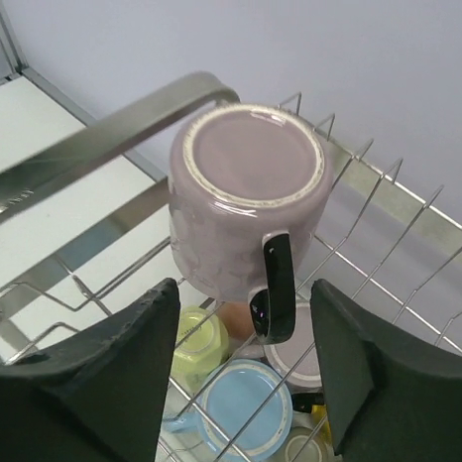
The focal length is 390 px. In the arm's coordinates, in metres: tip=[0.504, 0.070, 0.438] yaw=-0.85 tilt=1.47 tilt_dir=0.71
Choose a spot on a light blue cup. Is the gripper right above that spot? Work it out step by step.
Light blue cup: at (244, 384)
Where the gripper would land: (211, 415)
Offset right in the picture ≈ 0.033 m
Offset up in the picture ≈ 0.031 m
Picture right, in the arm's axes = (cos(yaw), sin(yaw)) = (cos(-0.85), sin(-0.85)) = (0.660, -0.751)
Picture up, in the arm's axes = (-sin(yaw), cos(yaw)) = (0.751, 0.660)
Move = offset right * picture right + offset up * picture up = 0.033 * (0.660, -0.751) + 0.031 * (0.751, 0.660) = (0.045, -0.004) m
New position = tip + move = (0.504, 0.070) + (0.045, -0.004) = (0.549, 0.066) m
Length of the move = sqrt(0.045^2 + (-0.004)^2) = 0.045 m
Lined up (within 0.02 m)? 0.045 >= 0.02, so no
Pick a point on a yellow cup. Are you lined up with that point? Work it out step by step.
Yellow cup: at (202, 352)
Where the gripper would land: (211, 415)
Offset right in the picture ≈ -0.013 m
Offset up in the picture ≈ 0.057 m
Picture right, in the arm's axes = (cos(yaw), sin(yaw)) = (cos(-0.85), sin(-0.85)) = (0.660, -0.751)
Picture up, in the arm's axes = (-sin(yaw), cos(yaw)) = (0.751, 0.660)
Move = offset right * picture right + offset up * picture up = -0.013 * (0.660, -0.751) + 0.057 * (0.751, 0.660) = (0.034, 0.047) m
New position = tip + move = (0.504, 0.070) + (0.034, 0.047) = (0.538, 0.117) m
Length of the move = sqrt(0.034^2 + 0.047^2) = 0.058 m
Lined up (within 0.02 m)? 0.058 >= 0.02, so no
